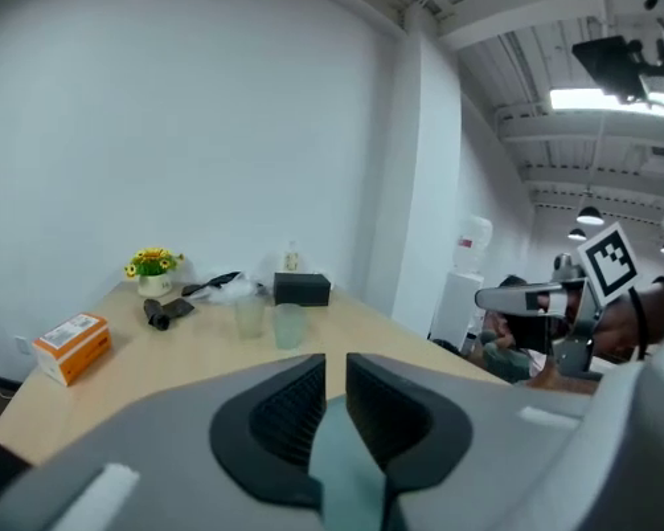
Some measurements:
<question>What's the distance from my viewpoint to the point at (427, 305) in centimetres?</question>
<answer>Approx. 128.9 cm.</answer>
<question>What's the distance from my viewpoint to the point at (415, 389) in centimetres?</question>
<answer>Approx. 6.6 cm.</answer>
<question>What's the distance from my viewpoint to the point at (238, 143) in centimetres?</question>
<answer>Approx. 73.5 cm.</answer>
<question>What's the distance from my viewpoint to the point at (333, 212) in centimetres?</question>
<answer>Approx. 106.0 cm.</answer>
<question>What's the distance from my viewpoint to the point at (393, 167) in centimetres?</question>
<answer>Approx. 109.8 cm.</answer>
